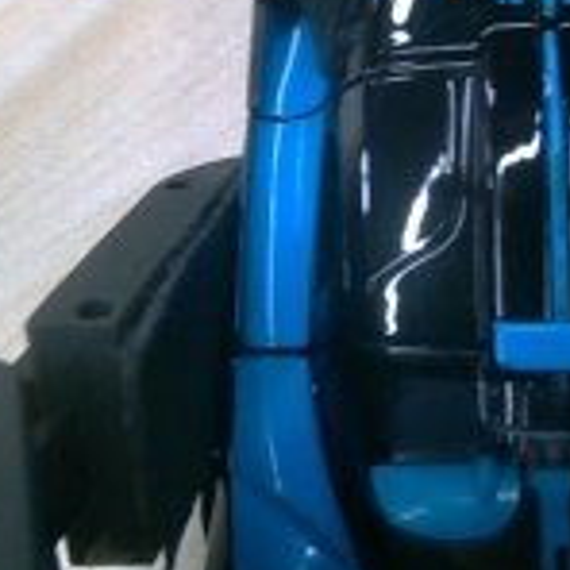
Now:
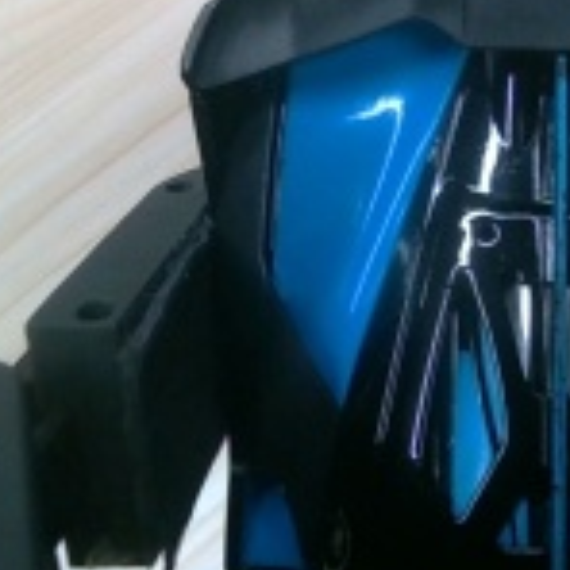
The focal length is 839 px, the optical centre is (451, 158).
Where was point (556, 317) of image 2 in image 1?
moved
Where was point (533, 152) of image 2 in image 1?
moved
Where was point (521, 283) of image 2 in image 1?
moved
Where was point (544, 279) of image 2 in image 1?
moved
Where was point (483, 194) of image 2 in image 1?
moved
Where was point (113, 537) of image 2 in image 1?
on the gripper
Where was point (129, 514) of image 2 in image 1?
on the gripper
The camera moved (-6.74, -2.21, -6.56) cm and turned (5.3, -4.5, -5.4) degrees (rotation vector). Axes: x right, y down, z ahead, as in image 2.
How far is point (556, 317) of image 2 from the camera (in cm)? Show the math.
Match in image 1: it moved, so can't triangulate
Depth by eye ~ 7.3 cm
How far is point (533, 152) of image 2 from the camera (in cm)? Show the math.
Match in image 1: it moved, so can't triangulate
Depth by eye ~ 7.4 cm
